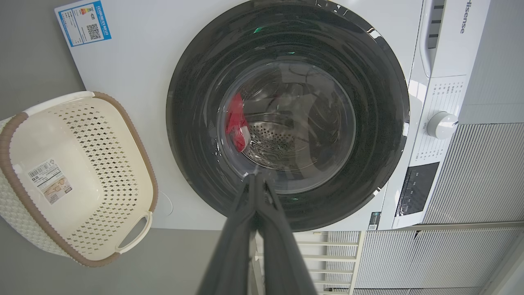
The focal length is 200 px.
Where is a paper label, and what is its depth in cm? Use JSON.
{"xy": [46, 175], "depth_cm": 34.4}
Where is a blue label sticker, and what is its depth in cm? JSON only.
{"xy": [82, 19], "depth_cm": 34.8}
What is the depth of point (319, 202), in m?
0.450
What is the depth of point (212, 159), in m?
0.434
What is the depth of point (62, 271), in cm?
36.8
